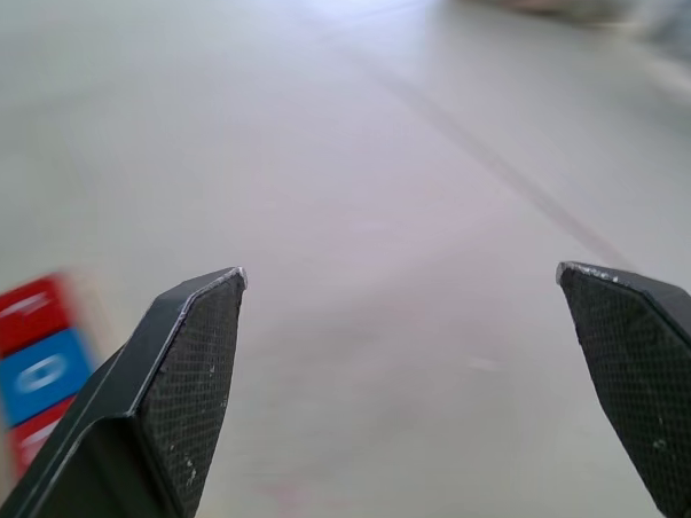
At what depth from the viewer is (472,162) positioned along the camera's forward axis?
28.9cm

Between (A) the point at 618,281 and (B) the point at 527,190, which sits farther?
(B) the point at 527,190

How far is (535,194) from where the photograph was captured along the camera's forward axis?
26.8 cm

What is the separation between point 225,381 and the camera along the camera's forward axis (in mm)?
89

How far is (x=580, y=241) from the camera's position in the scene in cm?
23.9

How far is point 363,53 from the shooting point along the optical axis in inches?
15.48

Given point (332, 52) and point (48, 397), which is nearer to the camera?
point (48, 397)

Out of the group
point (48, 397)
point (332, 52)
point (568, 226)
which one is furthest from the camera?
point (332, 52)

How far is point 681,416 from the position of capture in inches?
2.55

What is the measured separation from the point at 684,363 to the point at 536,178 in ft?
0.77

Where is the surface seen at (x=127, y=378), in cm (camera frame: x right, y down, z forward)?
(-2.9, 1.6, 6.0)

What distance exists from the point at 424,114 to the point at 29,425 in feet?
0.95

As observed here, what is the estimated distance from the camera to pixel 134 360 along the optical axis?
62 mm

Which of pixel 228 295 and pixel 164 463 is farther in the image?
pixel 228 295

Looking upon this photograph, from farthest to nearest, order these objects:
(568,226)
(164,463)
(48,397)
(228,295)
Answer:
(568,226) > (48,397) > (228,295) > (164,463)

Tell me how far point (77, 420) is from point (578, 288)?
0.295ft

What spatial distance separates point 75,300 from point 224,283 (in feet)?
0.51

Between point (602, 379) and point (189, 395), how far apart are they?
7.5 cm

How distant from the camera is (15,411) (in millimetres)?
166

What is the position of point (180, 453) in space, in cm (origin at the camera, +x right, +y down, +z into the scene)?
(-2.4, 2.9, 6.7)

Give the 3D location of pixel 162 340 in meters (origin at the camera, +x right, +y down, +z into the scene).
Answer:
(-0.027, 0.012, 0.066)

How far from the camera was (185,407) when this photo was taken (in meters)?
0.07
